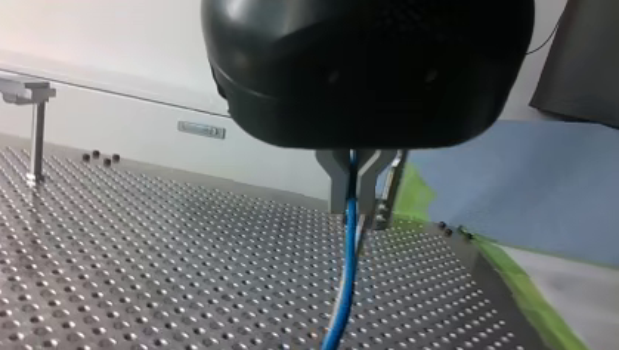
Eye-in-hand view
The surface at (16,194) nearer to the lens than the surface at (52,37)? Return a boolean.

true

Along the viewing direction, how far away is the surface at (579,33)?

about 45.8 inches

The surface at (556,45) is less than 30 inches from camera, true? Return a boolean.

false

